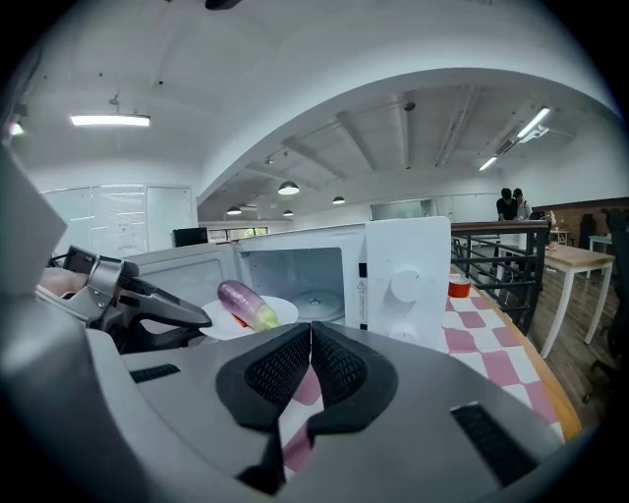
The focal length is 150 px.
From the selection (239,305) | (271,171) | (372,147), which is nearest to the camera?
(239,305)

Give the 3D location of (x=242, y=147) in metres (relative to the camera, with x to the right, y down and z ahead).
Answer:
(-0.969, -1.349, 1.649)

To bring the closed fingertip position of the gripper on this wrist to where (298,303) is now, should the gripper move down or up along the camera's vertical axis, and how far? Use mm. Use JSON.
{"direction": "down", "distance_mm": 107}

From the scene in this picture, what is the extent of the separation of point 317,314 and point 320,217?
6.02 m

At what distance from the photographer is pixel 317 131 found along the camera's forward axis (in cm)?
295.5

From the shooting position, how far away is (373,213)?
5.44 metres

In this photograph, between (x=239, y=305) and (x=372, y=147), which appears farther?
(x=372, y=147)

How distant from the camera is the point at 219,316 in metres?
0.18

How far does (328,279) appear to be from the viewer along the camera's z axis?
52.8 centimetres

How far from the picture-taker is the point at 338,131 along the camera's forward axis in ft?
9.81

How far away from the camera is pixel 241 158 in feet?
5.62

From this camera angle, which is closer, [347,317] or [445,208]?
[347,317]

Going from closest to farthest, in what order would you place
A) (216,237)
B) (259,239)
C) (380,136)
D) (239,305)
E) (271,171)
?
1. (239,305)
2. (259,239)
3. (380,136)
4. (271,171)
5. (216,237)

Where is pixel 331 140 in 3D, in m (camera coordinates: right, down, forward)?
(0.446, -2.817, 3.378)

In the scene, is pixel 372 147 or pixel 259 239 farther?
pixel 372 147

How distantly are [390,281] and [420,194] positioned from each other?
6030 mm

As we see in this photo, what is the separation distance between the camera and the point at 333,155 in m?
4.04

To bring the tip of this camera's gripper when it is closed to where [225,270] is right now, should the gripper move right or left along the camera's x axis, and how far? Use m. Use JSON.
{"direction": "left", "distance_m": 0.227}

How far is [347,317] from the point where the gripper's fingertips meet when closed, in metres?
0.16

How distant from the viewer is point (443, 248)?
133 millimetres

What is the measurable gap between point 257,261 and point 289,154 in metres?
4.17

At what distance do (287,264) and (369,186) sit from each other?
5.65 m

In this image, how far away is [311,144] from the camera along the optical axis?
347.5cm

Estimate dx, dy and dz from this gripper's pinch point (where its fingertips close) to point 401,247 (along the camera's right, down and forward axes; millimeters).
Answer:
(109, -55, 53)

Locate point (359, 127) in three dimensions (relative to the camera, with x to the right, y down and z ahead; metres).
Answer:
(1.062, -2.894, 2.880)

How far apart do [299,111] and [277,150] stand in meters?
2.68

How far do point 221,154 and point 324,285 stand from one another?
8.936 ft
